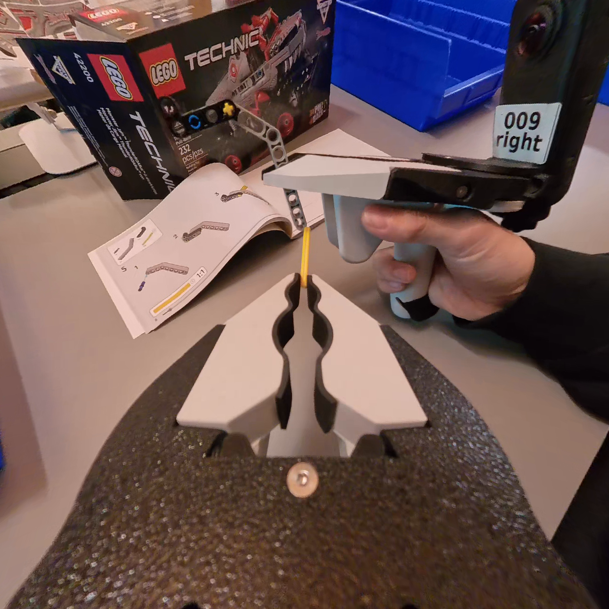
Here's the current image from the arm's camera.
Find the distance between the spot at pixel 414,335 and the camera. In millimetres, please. about 226mm
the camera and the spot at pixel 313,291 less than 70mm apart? no
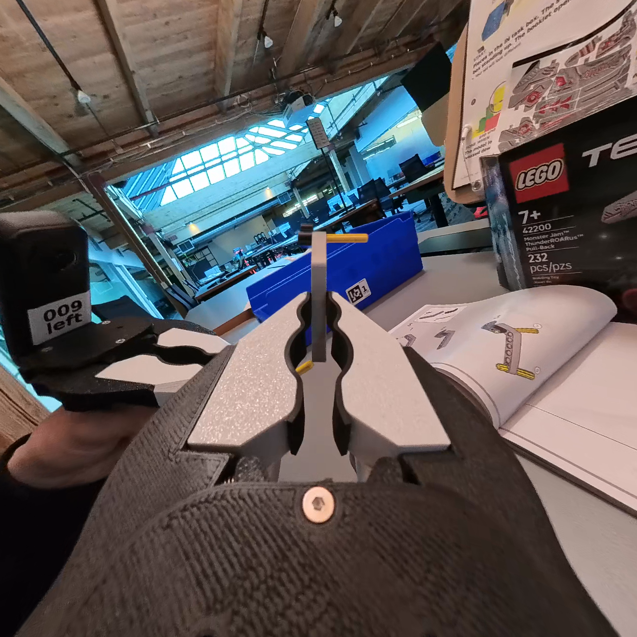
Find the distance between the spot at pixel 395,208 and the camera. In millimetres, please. about 4896mm
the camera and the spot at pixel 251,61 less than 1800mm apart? no
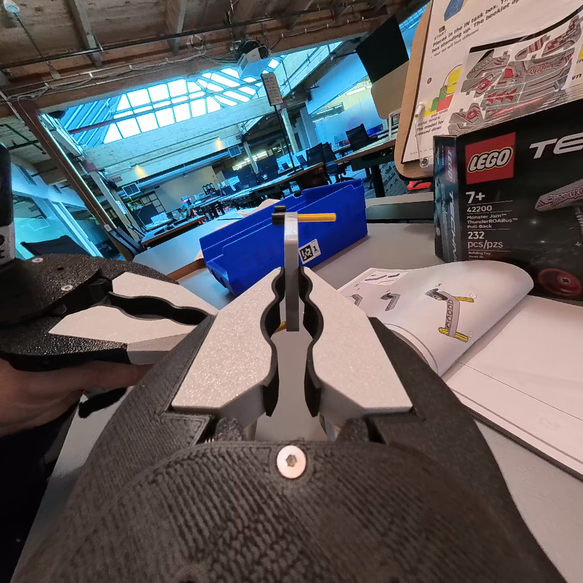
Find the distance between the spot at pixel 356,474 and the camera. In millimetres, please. about 48mm
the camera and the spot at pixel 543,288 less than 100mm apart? no
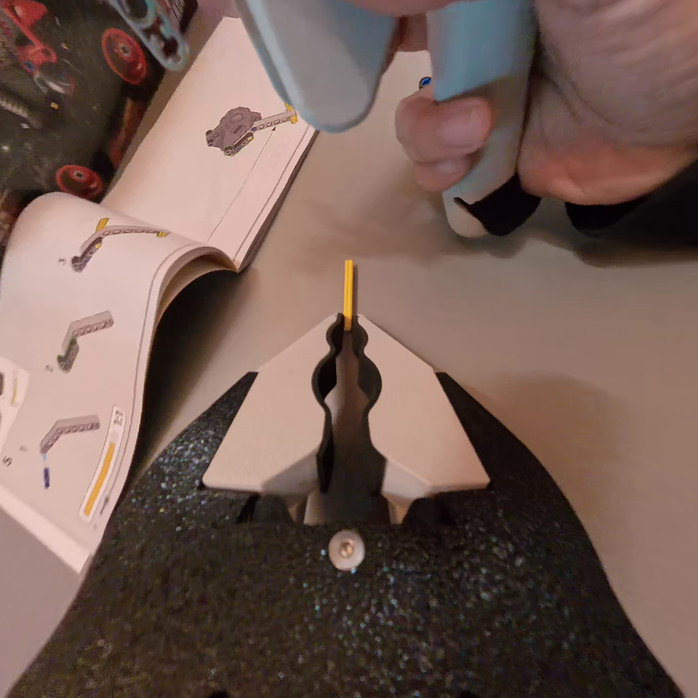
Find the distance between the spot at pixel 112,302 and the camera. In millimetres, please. about 143mm
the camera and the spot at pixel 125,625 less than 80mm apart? yes
